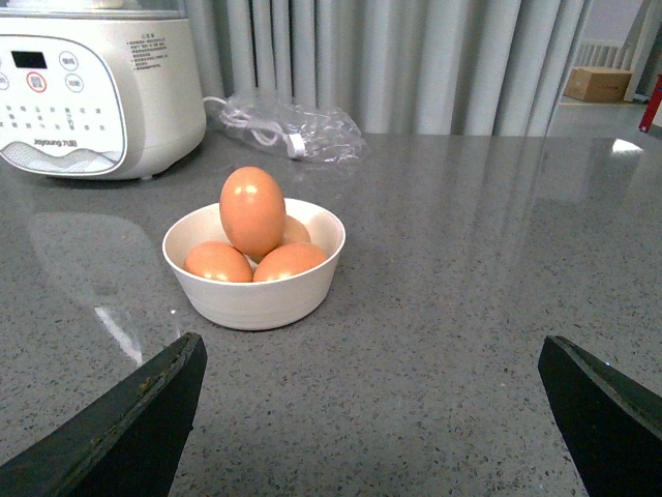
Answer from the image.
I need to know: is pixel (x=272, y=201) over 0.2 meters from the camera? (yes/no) Yes.
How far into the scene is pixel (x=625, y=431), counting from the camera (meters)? Approx. 0.074 meters.
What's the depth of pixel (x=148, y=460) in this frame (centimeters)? Approx. 7.6 centimeters.
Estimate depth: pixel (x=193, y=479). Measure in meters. Approx. 0.179 meters.
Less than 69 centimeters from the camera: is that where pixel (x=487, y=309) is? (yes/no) Yes.
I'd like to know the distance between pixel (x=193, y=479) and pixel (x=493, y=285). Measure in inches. Approx. 9.4 inches.
